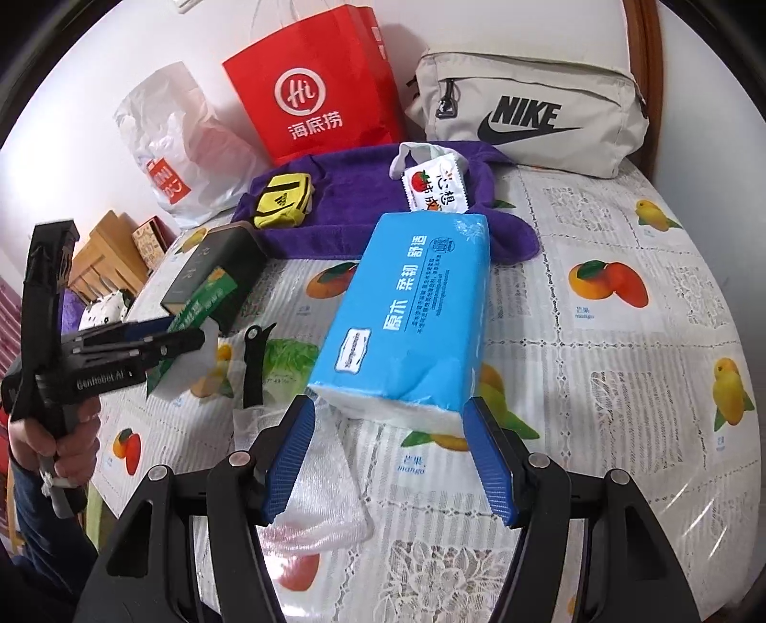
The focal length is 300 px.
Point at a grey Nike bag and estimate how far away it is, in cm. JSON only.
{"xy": [554, 113], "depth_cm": 25.8}
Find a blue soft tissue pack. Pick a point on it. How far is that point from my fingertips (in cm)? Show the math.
Where the fingertips would meet: at (391, 407), depth: about 12.9 cm
Blue soft tissue pack: at (400, 358), depth: about 15.2 cm
Ahead = object depth - fingertip depth = 15.2 - 12.9 = 2.3 cm
Right of the fingertips: about 0.5 cm
Down from the fingertips: about -2.0 cm
Total distance = sqrt(ahead^2 + right^2 + down^2) = sqrt(2.3^2 + 0.5^2 + (-2.0)^2) = 3.1 cm
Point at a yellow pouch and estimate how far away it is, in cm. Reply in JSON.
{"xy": [286, 200], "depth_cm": 36.2}
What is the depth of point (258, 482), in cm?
6.7
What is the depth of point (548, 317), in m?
0.205
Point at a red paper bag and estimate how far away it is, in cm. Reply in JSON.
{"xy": [315, 87], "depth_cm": 31.6}
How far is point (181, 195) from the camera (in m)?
0.399
